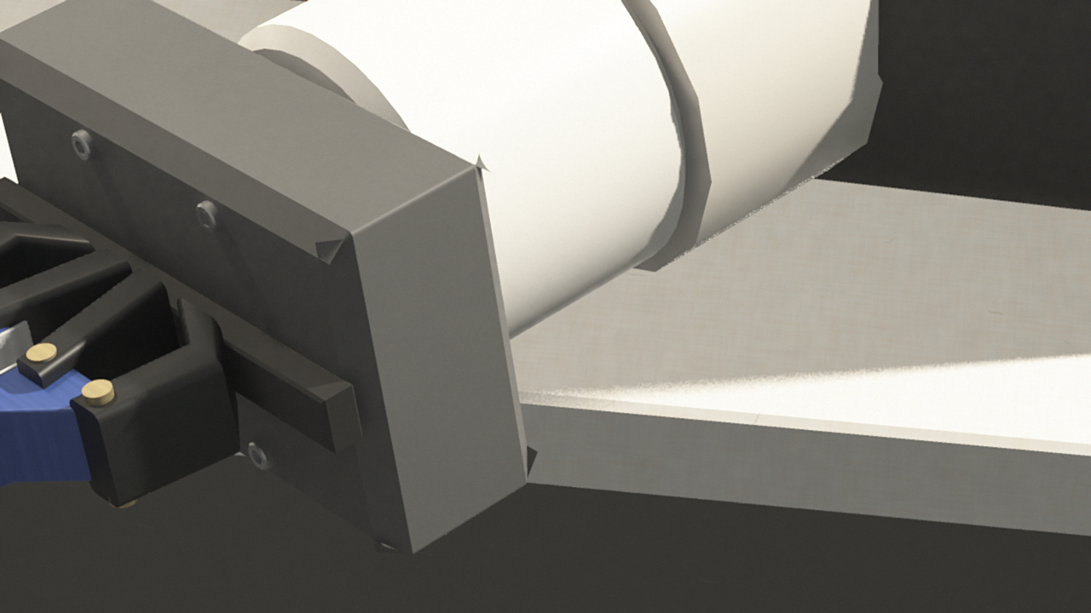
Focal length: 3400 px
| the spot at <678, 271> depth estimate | 34 inches |
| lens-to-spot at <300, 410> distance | 20 inches |
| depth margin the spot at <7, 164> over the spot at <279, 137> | 15 inches |
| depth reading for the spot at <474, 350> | 20 inches |
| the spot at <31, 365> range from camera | 20 inches |
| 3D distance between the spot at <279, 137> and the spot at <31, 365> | 2 inches |
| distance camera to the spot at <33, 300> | 21 inches |
